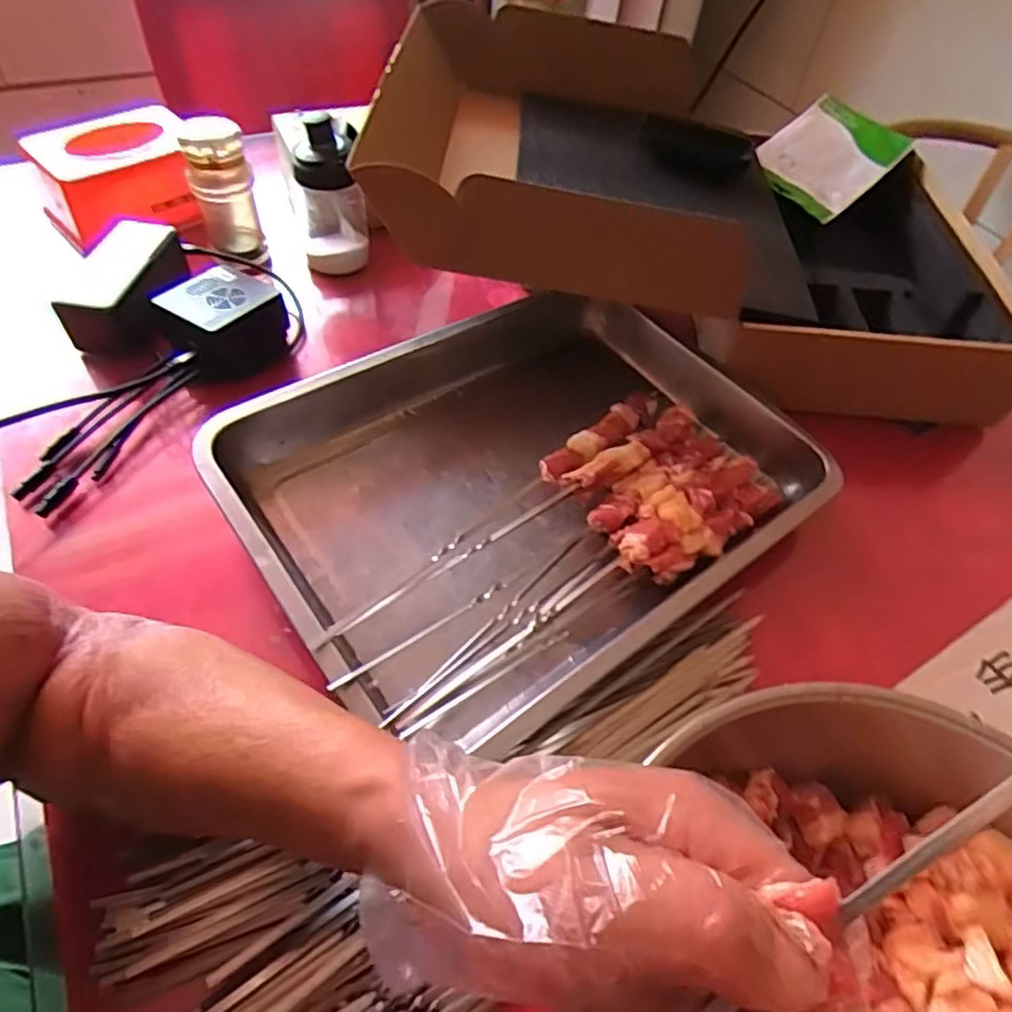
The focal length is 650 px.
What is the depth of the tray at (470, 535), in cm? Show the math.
Edge pixels: (332, 693), (733, 380)
Real size ~ 36.9 cm
Apparent size = sqrt((733 - 332)**2 + (693 - 380)**2) = 509 px
Distance from the camera = focal length * real size / apparent size = 650 * 36.9 / 509 = 47.1 cm
